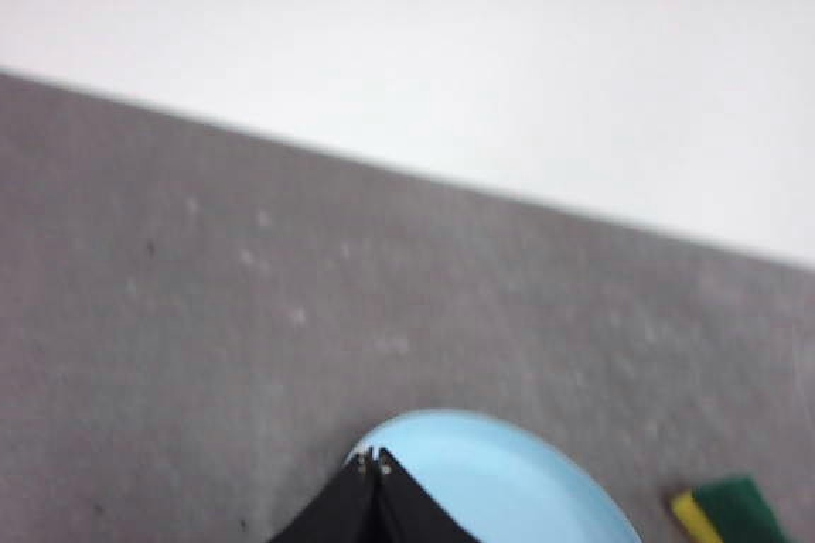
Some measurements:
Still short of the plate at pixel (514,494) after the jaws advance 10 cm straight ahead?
Yes.

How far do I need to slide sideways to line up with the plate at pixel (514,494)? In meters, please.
Right: 0.094 m.

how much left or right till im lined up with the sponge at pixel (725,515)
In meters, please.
Right: 0.243 m.

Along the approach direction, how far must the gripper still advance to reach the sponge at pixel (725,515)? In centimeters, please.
26.0 cm.

